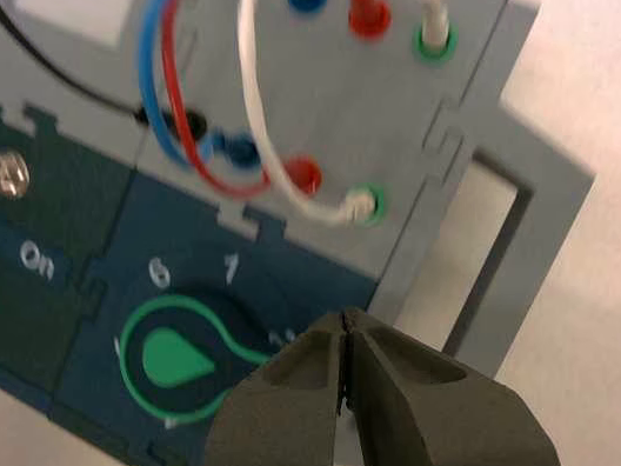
Query: Depth reading at the point at (299,433)?
Result: 7.2 cm
Query: Depth reading at the point at (227,373)?
Result: 15.0 cm
Query: Depth reading at the point at (209,77)?
Result: 17.2 cm
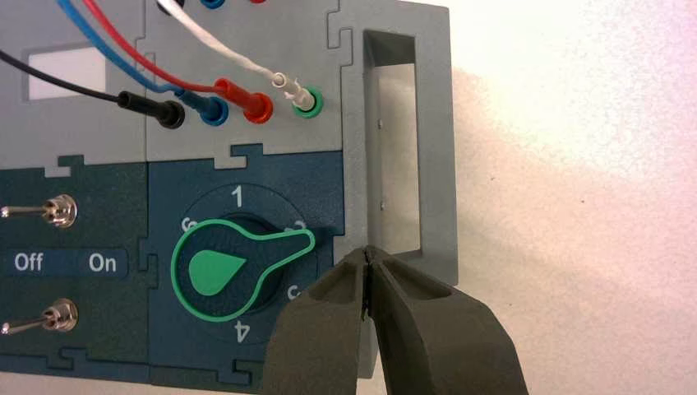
Query: Depth reading at the point at (152,35)?
Result: 17.2 cm
Query: Depth reading at the point at (186,239)?
Result: 14.4 cm
Query: Depth reading at the point at (293,20)?
Result: 15.7 cm
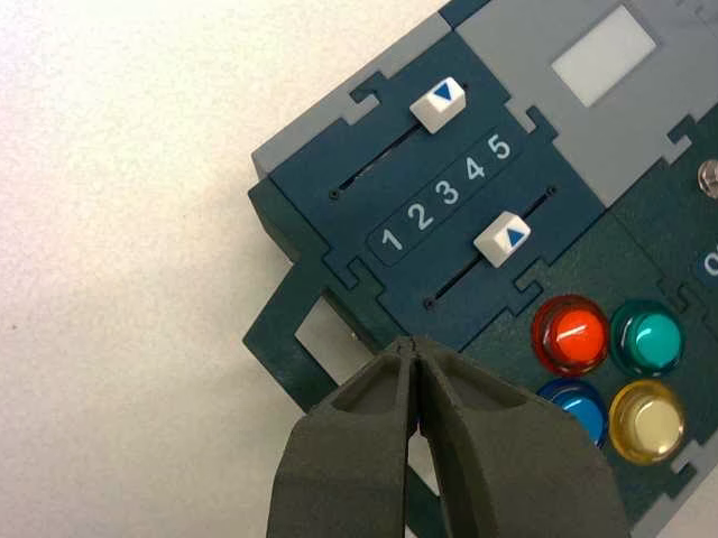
Query: Depth reading at the point at (213,257)?
Result: 26.5 cm
Query: Depth reading at the point at (548,295)?
Result: 19.4 cm
Query: Depth reading at the point at (208,429)?
Result: 25.6 cm
